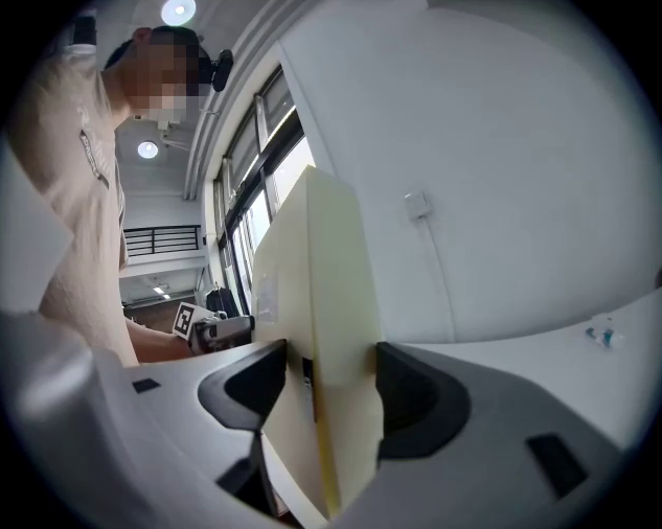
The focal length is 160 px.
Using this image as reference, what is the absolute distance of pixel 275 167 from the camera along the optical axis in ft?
5.32

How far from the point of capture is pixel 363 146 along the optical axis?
0.61 meters

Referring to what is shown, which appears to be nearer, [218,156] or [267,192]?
[267,192]

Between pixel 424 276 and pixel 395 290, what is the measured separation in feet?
0.41

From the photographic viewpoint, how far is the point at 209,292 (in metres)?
2.25

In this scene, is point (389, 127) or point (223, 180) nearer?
point (389, 127)

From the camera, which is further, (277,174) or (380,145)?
(277,174)

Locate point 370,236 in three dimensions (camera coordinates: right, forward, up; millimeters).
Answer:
(168, 650, 117)

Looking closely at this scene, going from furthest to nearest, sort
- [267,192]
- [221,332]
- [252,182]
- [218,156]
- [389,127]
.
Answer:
[218,156]
[252,182]
[267,192]
[389,127]
[221,332]

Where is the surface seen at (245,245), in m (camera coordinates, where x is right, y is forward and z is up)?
(-1.215, 2.071, 0.274)

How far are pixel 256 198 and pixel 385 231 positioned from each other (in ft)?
6.32

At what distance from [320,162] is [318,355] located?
88.7 cm

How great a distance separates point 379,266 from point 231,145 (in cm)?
421.3

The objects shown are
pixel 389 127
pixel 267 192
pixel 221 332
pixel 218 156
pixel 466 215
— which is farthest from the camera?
pixel 218 156

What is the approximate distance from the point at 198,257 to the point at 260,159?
3711mm

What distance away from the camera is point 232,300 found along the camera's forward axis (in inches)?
98.53

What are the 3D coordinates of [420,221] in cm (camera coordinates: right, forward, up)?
(32.5, 51.6, 15.7)

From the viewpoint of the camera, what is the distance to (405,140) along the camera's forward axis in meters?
0.49

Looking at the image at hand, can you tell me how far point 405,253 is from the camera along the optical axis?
1.863ft

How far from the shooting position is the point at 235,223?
2352 mm

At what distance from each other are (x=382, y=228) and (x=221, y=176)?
4621 mm

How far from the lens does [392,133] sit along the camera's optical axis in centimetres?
51.5

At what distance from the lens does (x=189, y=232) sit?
369.0cm
